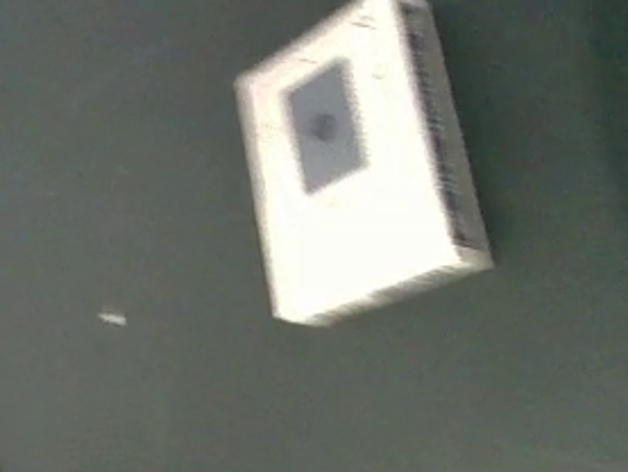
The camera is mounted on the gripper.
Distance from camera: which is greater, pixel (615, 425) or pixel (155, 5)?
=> Pixel (155, 5).
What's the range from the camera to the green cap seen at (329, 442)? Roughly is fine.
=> I can't spot any green cap.
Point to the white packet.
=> (363, 155)
